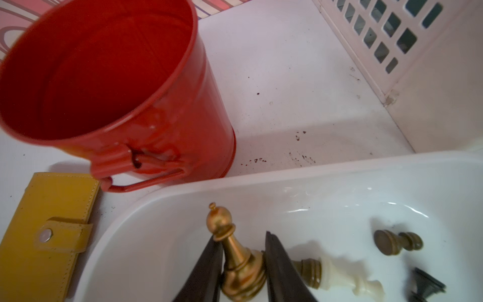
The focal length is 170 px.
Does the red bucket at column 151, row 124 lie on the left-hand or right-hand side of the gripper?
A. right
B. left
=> B
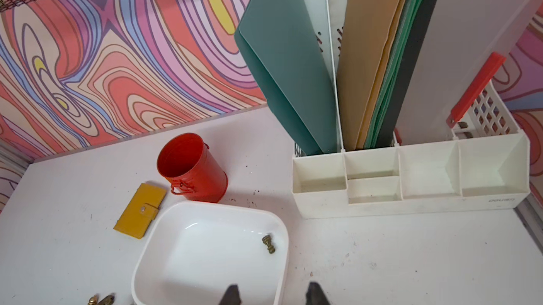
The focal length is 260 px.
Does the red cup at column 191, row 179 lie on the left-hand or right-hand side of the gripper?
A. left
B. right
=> A
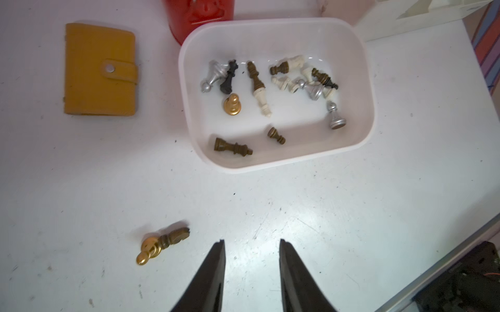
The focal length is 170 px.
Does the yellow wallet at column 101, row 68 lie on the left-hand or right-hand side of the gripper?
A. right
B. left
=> B
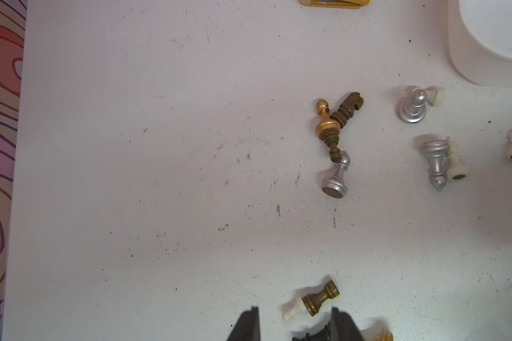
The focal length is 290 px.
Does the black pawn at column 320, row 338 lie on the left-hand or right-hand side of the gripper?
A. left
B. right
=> B
